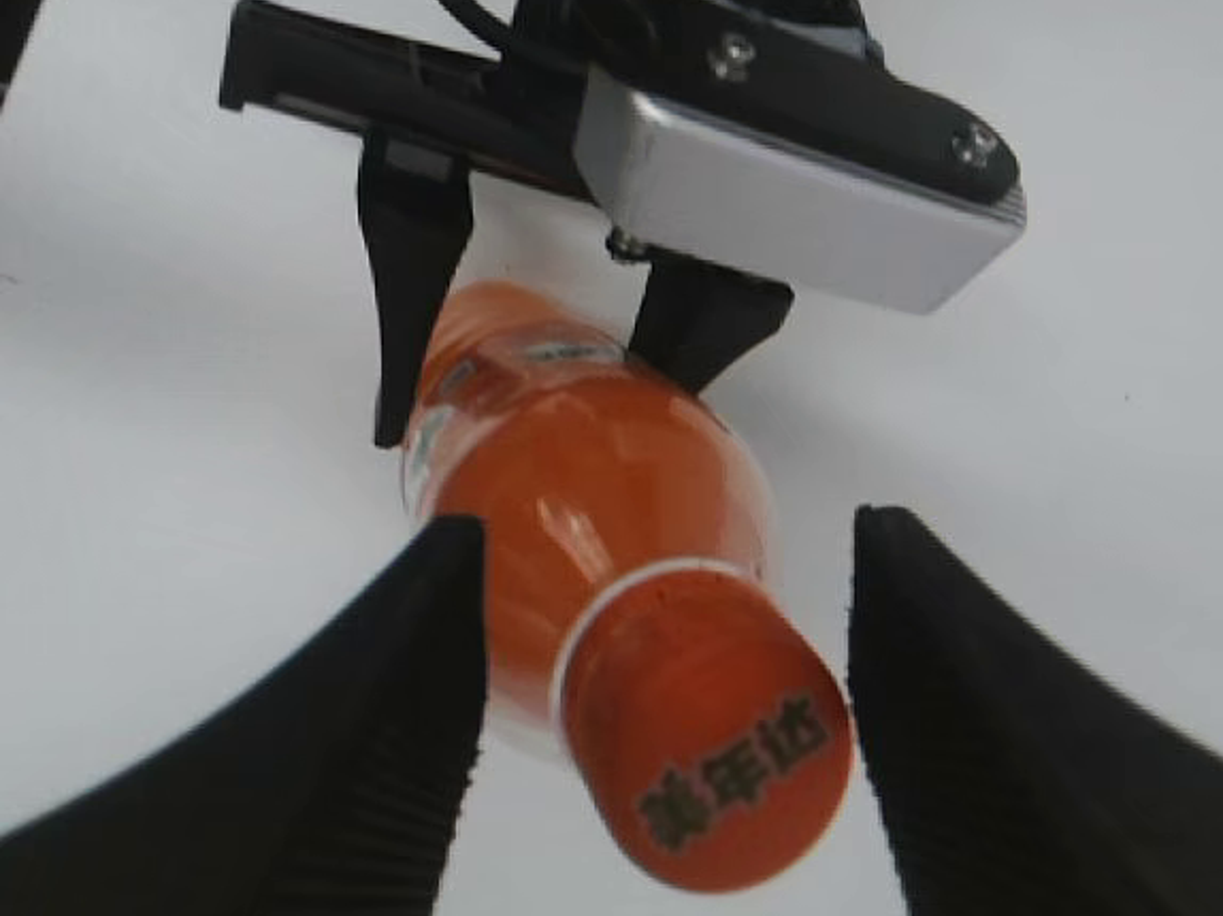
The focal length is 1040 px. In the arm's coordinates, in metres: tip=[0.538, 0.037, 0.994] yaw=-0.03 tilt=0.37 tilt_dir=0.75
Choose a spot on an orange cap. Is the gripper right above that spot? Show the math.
Orange cap: pixel (712, 723)
Where the gripper would land: (677, 593)
Offset right in the image ≈ -0.001 m
Offset up in the image ≈ -0.008 m
Image right, in the arm's axes = (cos(yaw), sin(yaw)) = (cos(-0.03), sin(-0.03)) = (1.000, -0.030)
Image up, in the arm's axes = (-sin(yaw), cos(yaw)) = (0.030, 1.000)
Move = offset right × image right + offset up × image up = -0.001 × (1.000, -0.030) + (-0.008) × (0.030, 1.000) = (-0.001, -0.008) m
New position = tip + move = (0.538, 0.037) + (-0.001, -0.008) = (0.537, 0.029) m
Length of the move = √((-0.001)² + (-0.008)²) = 0.008 m
Lined up (within 0.02 m)? 0.008 < 0.02, so yes
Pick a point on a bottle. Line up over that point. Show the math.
Bottle: pixel (595, 459)
Where the gripper would land: (677, 593)
Offset right in the image ≈ -0.003 m
Offset up in the image ≈ 0.010 m
Image right, in the arm's axes = (cos(yaw), sin(yaw)) = (cos(-0.03), sin(-0.03)) = (1.000, -0.030)
Image up, in the arm's axes = (-sin(yaw), cos(yaw)) = (0.030, 1.000)
Move = offset right × image right + offset up × image up = -0.003 × (1.000, -0.030) + 0.010 × (0.030, 1.000) = (-0.003, 0.010) m
New position = tip + move = (0.538, 0.037) + (-0.003, 0.010) = (0.535, 0.047) m
Length of the move = √((-0.003)² + 0.010²) = 0.010 m
Lined up before moving (within 0.02 m)? 0.010 < 0.02, so yes
